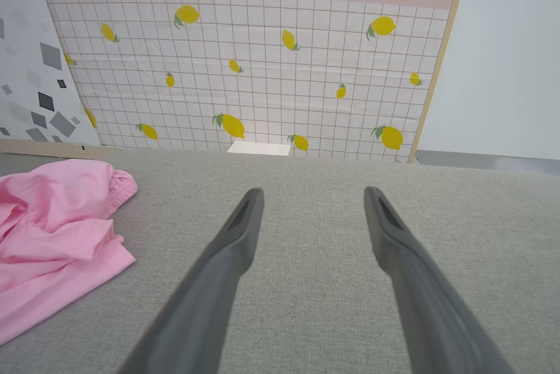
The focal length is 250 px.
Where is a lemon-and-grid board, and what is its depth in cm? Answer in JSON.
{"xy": [204, 74], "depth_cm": 84.5}
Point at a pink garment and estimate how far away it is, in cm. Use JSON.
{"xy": [49, 252], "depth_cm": 20.0}
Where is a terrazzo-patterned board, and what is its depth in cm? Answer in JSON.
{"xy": [26, 100], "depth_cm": 94.5}
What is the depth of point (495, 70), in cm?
88.1
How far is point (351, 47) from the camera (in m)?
0.77
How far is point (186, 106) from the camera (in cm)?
91.3
